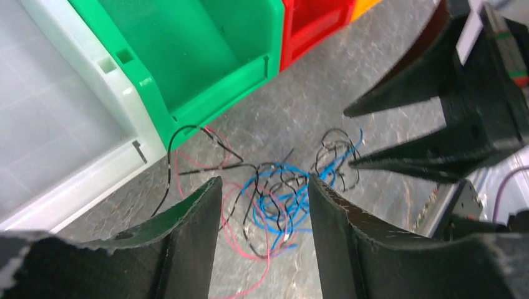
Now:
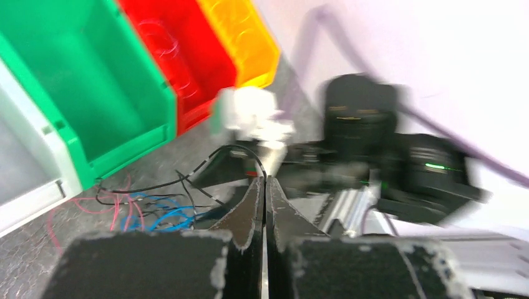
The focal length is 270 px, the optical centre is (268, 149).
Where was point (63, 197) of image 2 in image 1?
[145, 162]
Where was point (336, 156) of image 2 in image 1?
moved
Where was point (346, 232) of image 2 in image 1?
[478, 196]
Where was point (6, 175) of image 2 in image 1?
[78, 132]
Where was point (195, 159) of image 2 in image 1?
[299, 103]
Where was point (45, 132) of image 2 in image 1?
[105, 68]
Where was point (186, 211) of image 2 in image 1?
[290, 173]
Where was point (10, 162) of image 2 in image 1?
[80, 114]
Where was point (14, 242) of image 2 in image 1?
[100, 215]
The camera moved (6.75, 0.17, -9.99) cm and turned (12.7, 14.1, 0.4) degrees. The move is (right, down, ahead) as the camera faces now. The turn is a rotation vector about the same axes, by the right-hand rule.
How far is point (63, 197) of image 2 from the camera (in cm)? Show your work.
Match in image 1: (145, 162)
Lens distortion: small
With the camera's turn undone = (145, 162) rotated by (-12.7, -14.1, -0.4) degrees = (45, 233)
Shift in y = 233 - 197 = 36 px
Pixels from centre = 233 - 149 = 84 px
Depth = (focal length × move down - pixels from centre × move ahead) / shift = (270 × 0.17 - 84 × (-9.99)) / 36 = (45.9 - (-839.16)) / 36 = 885.06 / 36 = 24.6 cm
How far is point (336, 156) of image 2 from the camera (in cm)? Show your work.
Match in image 1: it moved, so can't triangulate
Depth by eye ≈ 24.1 cm
